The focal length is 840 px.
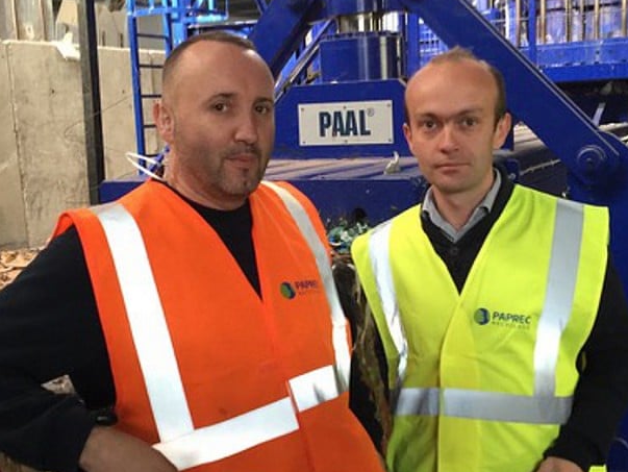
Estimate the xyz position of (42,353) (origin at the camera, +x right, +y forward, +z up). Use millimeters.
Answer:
(-446, 1374, -193)

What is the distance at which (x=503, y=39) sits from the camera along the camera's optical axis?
9.94 feet

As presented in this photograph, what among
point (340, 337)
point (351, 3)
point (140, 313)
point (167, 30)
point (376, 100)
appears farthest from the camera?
point (167, 30)

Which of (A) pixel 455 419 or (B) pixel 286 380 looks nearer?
(B) pixel 286 380

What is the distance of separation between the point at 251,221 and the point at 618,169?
1706mm

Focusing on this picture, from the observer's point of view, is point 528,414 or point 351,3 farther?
point 351,3

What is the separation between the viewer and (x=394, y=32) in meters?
3.89

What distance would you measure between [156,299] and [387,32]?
8.75 ft

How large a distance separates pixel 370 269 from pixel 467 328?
30 centimetres

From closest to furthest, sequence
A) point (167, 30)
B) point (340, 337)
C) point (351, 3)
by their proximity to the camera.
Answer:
1. point (340, 337)
2. point (351, 3)
3. point (167, 30)

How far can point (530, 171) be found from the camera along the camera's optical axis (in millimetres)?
4352

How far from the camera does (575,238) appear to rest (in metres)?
1.95

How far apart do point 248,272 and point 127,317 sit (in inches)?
11.2

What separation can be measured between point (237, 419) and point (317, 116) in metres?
2.53

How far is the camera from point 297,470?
159 cm

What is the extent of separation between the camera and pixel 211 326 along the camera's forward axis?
4.89 ft

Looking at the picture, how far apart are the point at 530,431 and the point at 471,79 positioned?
0.82 meters

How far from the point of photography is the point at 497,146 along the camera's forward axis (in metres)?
2.07

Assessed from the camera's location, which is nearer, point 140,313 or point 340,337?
point 140,313

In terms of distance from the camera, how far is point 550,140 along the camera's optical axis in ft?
9.78

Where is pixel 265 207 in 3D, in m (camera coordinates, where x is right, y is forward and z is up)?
(-0.10, 1.75, 0.06)

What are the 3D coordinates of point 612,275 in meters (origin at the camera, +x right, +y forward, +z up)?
(0.70, 1.97, -0.09)

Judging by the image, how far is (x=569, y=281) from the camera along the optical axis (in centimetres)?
191
